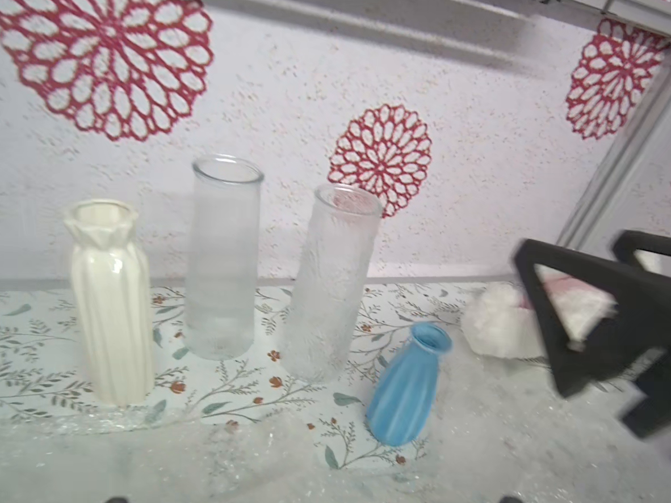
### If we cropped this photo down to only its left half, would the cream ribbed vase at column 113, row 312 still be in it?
yes

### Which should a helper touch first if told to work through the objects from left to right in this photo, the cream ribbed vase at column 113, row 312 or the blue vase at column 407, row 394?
the cream ribbed vase

